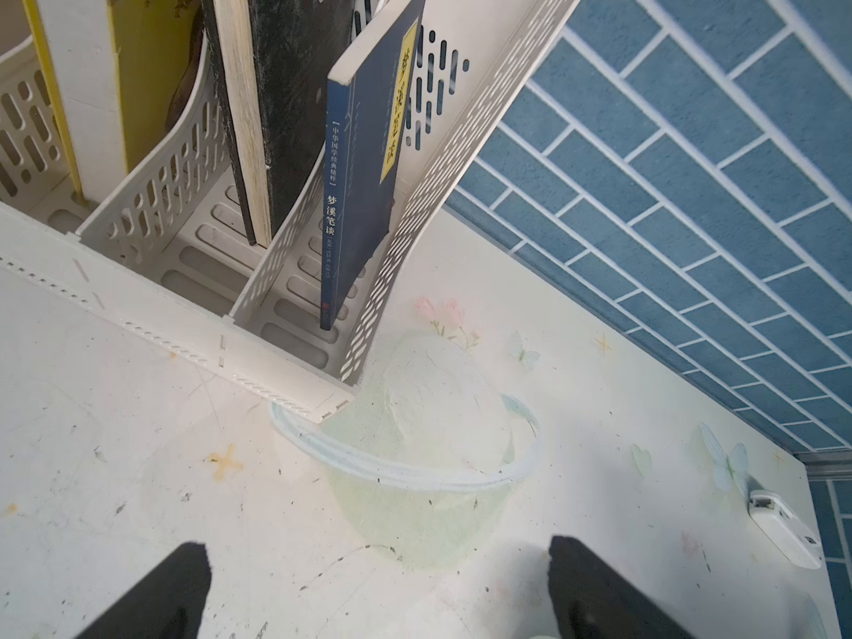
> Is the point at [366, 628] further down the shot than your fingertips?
yes
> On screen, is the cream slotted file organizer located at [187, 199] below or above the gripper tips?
above
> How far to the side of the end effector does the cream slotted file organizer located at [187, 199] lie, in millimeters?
146 mm to the left
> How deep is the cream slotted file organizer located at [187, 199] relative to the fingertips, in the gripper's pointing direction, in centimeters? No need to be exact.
23 cm
